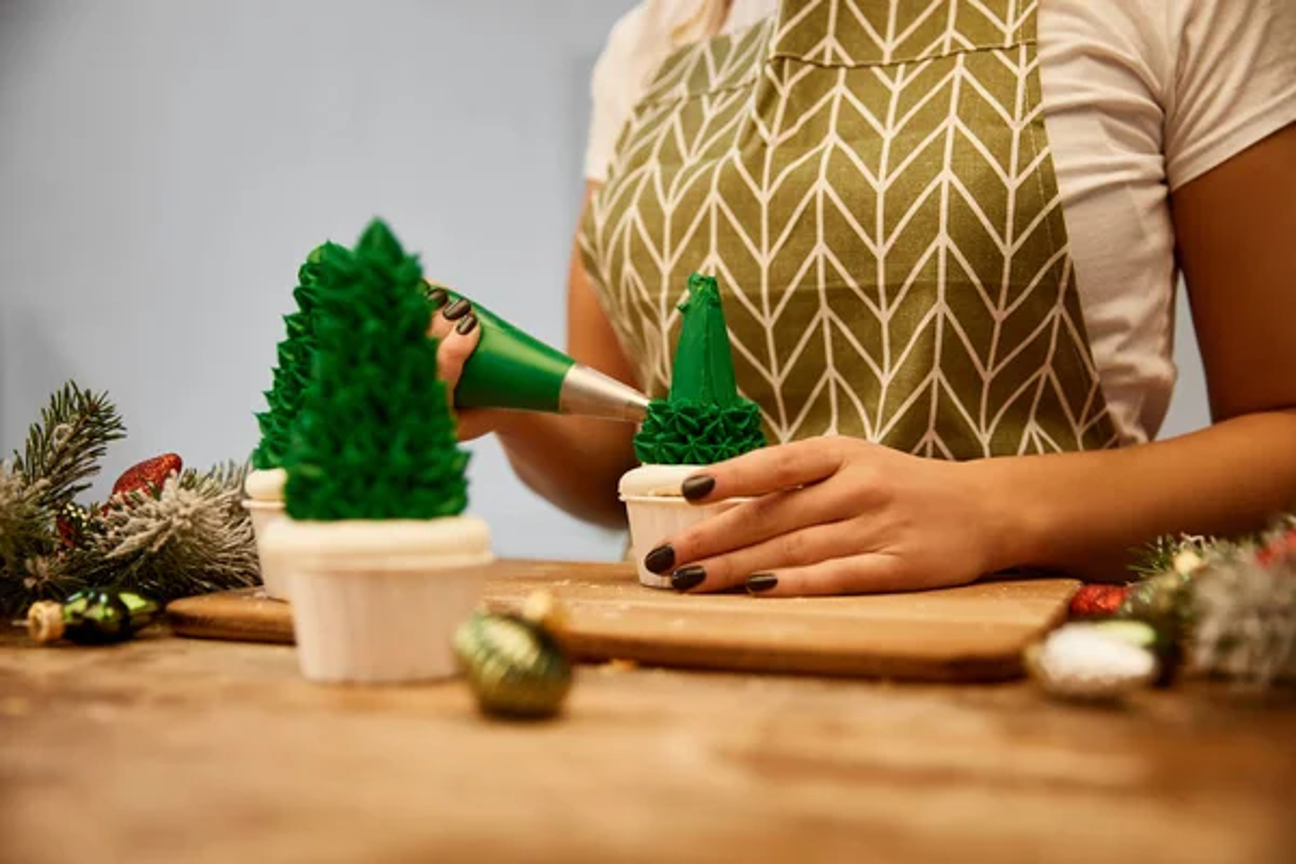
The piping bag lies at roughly 0.950 metres from the camera.
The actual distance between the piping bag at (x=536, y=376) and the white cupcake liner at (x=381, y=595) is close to 0.305 metres.
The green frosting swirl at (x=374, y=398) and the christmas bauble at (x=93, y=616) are 0.157 metres apart.
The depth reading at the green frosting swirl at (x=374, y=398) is 0.674 metres.
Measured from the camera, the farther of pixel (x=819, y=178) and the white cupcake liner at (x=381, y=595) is pixel (x=819, y=178).
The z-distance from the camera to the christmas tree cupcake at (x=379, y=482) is 0.665 metres.
